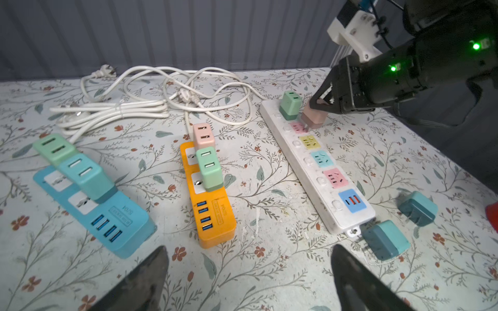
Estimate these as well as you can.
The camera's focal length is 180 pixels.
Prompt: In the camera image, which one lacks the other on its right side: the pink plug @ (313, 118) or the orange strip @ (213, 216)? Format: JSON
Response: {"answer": "the pink plug"}

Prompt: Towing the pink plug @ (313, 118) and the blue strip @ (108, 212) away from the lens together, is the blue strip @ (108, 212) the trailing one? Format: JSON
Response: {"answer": "yes"}

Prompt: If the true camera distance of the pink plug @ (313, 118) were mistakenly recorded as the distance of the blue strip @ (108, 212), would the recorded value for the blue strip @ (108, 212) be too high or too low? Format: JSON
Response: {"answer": "too high"}

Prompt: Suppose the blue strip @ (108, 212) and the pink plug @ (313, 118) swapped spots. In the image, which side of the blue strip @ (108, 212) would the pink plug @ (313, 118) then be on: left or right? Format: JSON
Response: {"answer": "left"}

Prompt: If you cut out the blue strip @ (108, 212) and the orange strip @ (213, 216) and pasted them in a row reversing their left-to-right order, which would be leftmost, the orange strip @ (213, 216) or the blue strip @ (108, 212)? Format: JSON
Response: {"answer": "the orange strip"}

